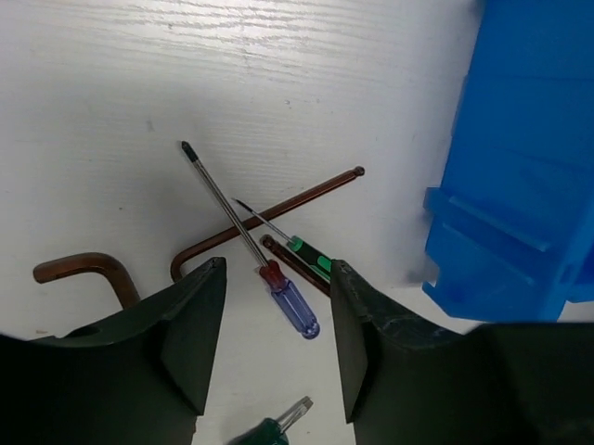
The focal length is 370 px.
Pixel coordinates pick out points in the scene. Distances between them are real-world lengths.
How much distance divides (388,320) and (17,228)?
0.217 metres

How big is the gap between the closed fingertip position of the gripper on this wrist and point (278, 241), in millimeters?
101

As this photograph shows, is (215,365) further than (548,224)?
Yes

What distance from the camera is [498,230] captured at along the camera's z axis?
20.3cm

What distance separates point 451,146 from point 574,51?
9.2cm

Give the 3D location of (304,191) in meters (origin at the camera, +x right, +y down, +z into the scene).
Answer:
(0.010, -0.023, 0.240)

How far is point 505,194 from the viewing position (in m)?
0.202

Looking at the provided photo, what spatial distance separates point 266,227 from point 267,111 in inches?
2.94

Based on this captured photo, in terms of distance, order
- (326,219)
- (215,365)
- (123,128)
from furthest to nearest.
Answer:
(215,365) > (326,219) > (123,128)

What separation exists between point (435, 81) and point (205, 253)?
0.186m

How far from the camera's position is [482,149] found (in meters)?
0.222

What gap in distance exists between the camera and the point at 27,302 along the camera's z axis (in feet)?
0.735

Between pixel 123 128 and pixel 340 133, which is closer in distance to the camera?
pixel 123 128

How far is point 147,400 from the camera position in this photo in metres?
0.071

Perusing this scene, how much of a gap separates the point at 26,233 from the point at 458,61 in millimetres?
281

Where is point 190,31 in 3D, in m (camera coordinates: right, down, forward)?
(-0.051, -0.101, 0.187)

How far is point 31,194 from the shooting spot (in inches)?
7.86

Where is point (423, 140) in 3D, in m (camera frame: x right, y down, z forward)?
(0.091, -0.058, 0.246)

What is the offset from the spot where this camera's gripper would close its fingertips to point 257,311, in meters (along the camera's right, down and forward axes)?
(-0.019, 0.047, 0.121)

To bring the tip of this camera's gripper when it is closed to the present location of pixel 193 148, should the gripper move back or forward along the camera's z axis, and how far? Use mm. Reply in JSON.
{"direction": "forward", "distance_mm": 62}

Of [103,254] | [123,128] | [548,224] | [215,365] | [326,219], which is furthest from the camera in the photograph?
[215,365]

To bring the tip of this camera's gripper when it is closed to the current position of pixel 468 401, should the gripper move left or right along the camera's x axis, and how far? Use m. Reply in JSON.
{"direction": "right", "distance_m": 0.025}

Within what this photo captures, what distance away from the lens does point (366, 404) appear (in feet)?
0.263

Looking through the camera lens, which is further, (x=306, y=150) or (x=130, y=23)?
(x=306, y=150)

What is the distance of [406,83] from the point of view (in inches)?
8.95

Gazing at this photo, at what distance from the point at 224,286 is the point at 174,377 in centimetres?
6.2

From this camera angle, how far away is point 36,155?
19.3 cm
